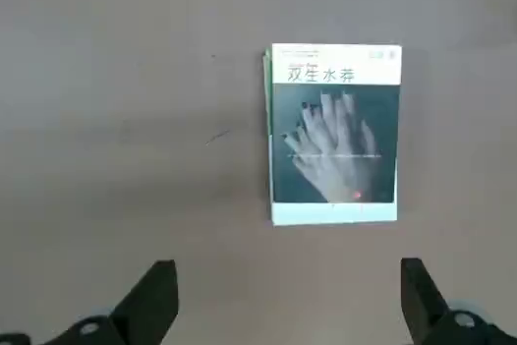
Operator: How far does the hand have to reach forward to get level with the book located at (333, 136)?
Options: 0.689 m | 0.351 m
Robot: 0.351 m
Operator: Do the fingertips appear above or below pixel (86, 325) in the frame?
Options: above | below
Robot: above
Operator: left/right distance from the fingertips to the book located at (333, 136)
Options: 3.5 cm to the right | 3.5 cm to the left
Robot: 3.5 cm to the right
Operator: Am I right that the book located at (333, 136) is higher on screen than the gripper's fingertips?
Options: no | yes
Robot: yes
